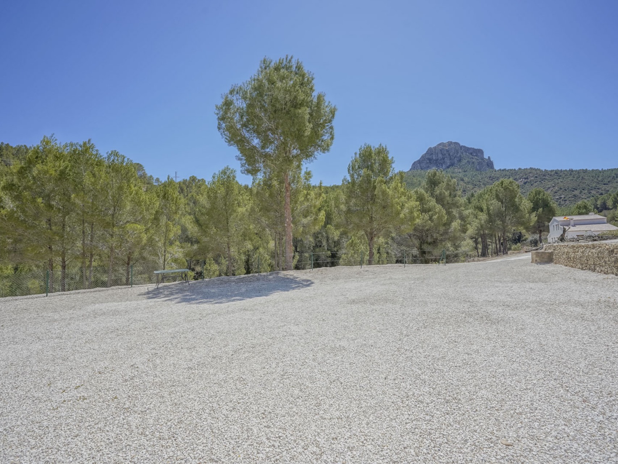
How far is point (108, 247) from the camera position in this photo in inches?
652

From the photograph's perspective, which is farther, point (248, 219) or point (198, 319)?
point (248, 219)

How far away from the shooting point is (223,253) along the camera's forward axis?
69.8 feet

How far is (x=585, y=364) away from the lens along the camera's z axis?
11.3 feet

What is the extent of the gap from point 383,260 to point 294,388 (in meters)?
22.5

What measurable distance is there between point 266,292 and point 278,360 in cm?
578

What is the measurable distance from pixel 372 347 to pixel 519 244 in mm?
53224

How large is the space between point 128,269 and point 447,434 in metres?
20.3

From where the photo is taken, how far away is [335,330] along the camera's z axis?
5.14 metres

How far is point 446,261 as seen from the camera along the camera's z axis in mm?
25316

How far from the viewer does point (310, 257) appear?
23.9 metres

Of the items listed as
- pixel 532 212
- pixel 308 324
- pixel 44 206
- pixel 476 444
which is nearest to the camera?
pixel 476 444

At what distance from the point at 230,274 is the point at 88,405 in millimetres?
16580

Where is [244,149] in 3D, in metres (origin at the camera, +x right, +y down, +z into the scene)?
(-2.97, -3.78, 14.37)

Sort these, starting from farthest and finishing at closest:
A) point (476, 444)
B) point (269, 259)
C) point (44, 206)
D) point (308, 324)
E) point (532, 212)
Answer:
point (532, 212)
point (269, 259)
point (44, 206)
point (308, 324)
point (476, 444)

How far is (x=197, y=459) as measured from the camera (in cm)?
214

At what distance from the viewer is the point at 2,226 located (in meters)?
15.4

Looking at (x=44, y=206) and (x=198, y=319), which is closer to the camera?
(x=198, y=319)

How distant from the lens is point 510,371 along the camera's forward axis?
333 cm

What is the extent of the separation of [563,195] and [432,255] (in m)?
78.0

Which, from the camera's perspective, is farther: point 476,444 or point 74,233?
point 74,233

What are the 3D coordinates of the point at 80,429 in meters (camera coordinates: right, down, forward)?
(-1.87, 1.61, 2.58)

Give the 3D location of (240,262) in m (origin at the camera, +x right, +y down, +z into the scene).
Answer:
(-5.31, 2.38, 24.32)
